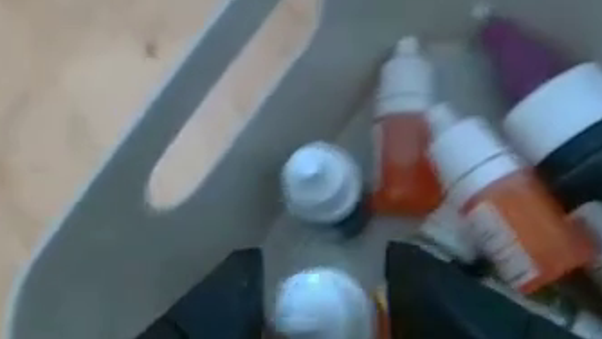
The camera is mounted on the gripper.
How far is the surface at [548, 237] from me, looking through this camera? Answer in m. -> Approx. 0.125 m.
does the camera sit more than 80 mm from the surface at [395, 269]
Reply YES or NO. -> YES.
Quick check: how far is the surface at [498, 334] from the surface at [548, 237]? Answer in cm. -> Approx. 6.0 cm.
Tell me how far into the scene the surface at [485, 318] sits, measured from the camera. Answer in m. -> Approx. 0.076 m.
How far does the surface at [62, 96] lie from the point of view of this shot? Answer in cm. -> Approx. 20.7 cm.
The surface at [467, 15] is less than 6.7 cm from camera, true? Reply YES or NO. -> NO.
